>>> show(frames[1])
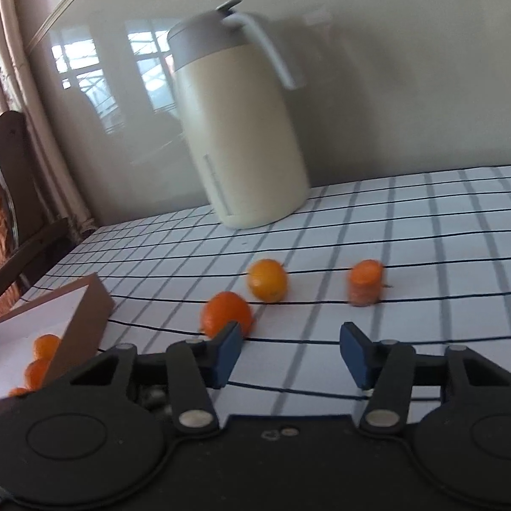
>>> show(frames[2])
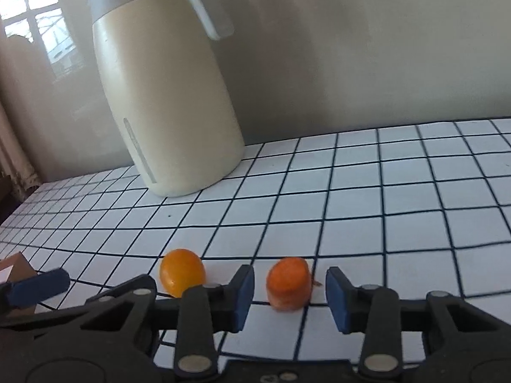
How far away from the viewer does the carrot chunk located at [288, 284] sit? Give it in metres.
0.175 m
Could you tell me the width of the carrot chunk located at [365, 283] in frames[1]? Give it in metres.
0.026 m
